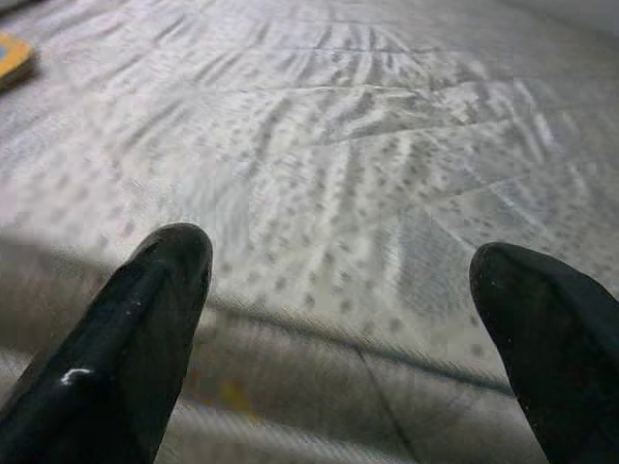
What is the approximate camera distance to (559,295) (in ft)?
0.230

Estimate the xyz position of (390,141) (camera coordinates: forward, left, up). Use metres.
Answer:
(0.423, -0.081, 0.091)

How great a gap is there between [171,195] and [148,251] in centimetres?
22.1

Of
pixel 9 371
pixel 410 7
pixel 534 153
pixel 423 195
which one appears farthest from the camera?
pixel 410 7

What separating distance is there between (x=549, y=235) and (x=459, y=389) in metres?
0.206

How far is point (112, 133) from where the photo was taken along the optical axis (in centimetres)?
32.1

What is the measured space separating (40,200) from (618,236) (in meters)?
0.499

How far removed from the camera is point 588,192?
467mm

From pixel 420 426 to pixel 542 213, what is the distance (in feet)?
0.853

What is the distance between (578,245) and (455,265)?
0.153 meters

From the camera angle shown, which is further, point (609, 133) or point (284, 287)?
point (609, 133)

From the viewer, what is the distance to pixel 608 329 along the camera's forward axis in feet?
0.202

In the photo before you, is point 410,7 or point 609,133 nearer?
point 609,133

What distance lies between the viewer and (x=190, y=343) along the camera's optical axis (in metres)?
0.094

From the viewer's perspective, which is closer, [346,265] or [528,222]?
[346,265]

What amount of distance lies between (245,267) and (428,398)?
0.134 meters

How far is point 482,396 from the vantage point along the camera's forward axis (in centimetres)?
25.0

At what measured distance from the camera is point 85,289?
0.755 ft

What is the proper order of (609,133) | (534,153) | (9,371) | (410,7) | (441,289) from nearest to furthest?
(9,371), (441,289), (534,153), (609,133), (410,7)

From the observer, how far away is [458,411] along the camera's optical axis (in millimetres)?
248

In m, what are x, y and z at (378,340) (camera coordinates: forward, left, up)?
(0.252, -0.041, -0.065)

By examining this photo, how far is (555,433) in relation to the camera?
7.0 cm

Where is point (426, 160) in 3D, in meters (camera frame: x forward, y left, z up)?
(0.415, -0.115, 0.070)
